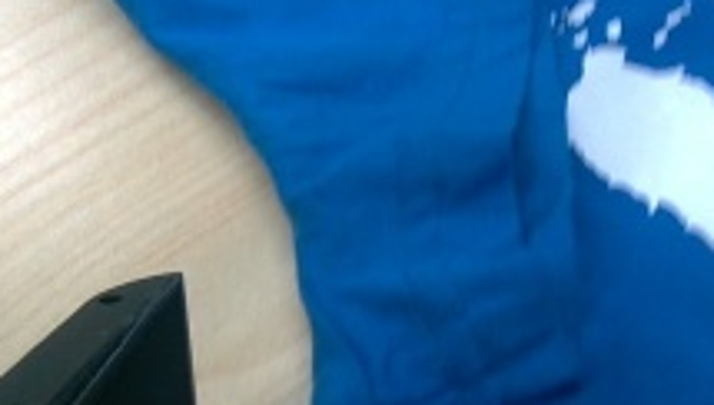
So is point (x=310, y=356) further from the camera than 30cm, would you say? no
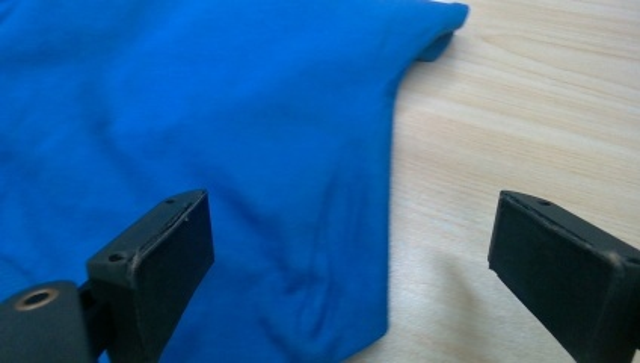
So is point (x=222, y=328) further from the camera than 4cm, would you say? yes
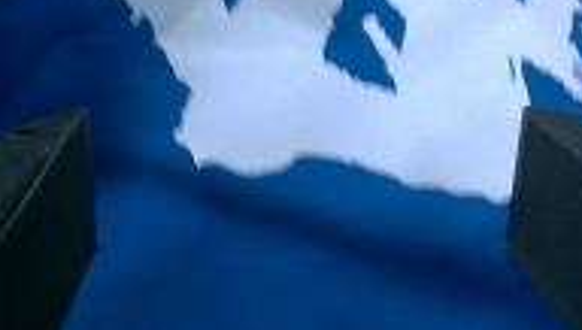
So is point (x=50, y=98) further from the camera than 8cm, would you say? yes
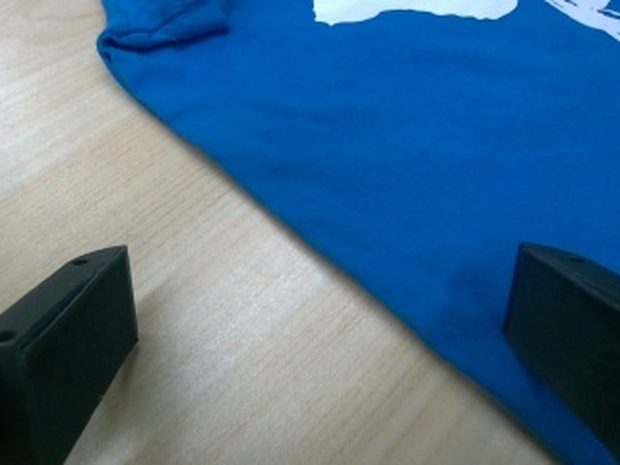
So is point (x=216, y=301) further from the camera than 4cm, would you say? yes
